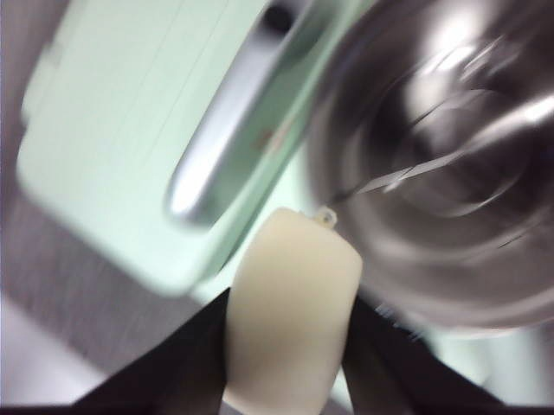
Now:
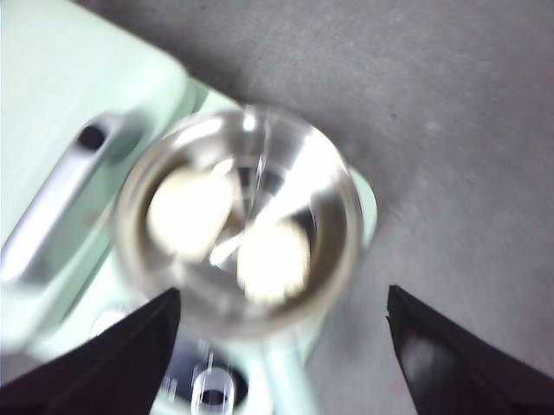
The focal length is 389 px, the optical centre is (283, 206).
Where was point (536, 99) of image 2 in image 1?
out of view
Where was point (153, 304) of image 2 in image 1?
on the gripper
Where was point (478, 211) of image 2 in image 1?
out of view
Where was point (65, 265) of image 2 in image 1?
[232, 201]
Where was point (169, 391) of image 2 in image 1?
hidden
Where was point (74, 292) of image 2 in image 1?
[237, 234]
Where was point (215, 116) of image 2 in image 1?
out of view
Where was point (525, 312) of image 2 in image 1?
out of view
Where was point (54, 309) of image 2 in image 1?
[219, 252]
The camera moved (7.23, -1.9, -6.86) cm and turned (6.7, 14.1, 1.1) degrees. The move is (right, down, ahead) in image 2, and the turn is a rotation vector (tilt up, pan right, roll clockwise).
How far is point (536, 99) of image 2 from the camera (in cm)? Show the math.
In image 1: out of view, so can't triangulate
Estimated depth ~ 40.4 cm
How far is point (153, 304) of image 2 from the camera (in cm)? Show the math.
In image 1: it moves with the camera, so can't triangulate
Estimated depth ~ 10.8 cm
